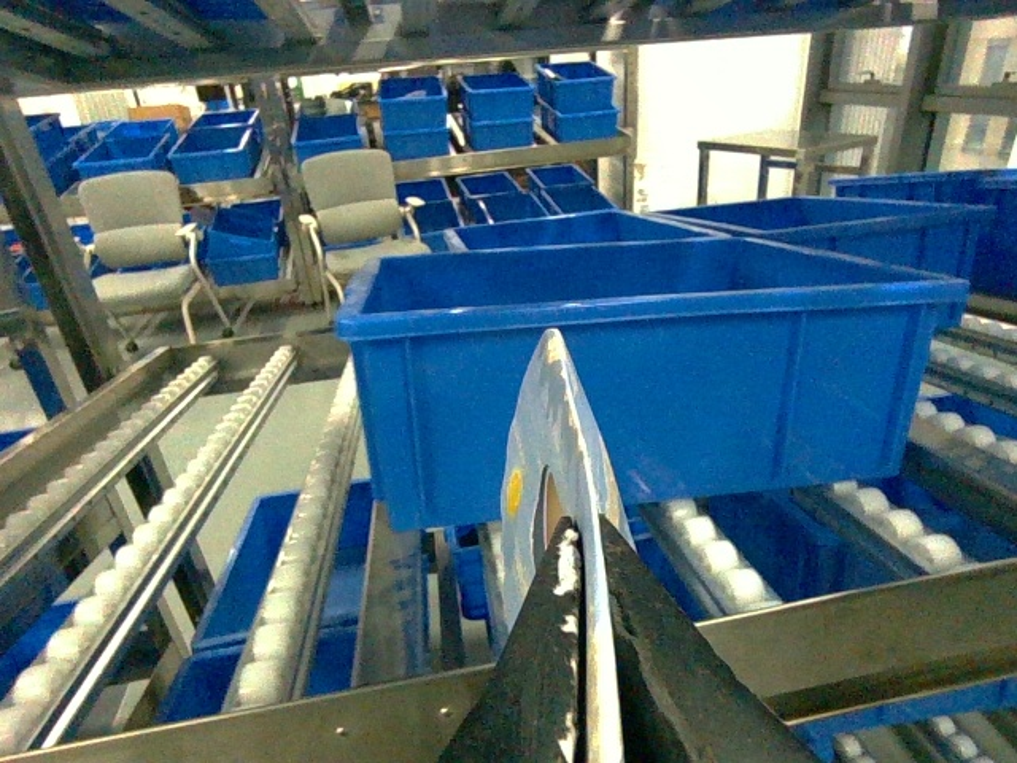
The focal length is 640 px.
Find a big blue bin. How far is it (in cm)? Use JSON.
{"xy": [733, 325], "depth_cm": 44.4}
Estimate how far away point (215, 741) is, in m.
0.313
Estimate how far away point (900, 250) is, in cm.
97.9
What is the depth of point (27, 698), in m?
0.384
